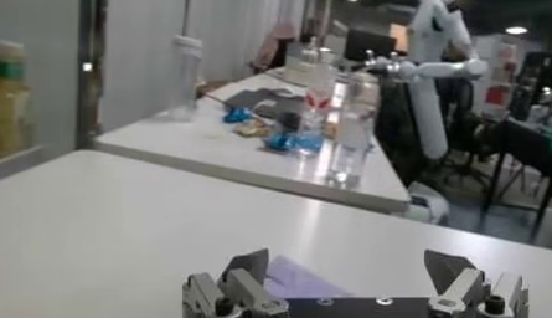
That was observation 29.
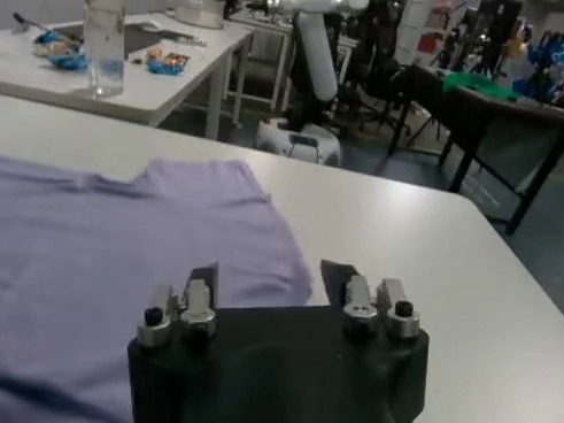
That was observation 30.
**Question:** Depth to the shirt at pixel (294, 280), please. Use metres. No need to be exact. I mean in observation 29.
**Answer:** 0.4

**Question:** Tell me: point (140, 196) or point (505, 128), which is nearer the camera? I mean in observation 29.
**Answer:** point (140, 196)

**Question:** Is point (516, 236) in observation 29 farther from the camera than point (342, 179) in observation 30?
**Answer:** yep

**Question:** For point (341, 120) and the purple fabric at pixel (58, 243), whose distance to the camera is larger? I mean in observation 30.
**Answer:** point (341, 120)

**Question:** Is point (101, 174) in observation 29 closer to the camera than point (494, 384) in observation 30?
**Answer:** nope

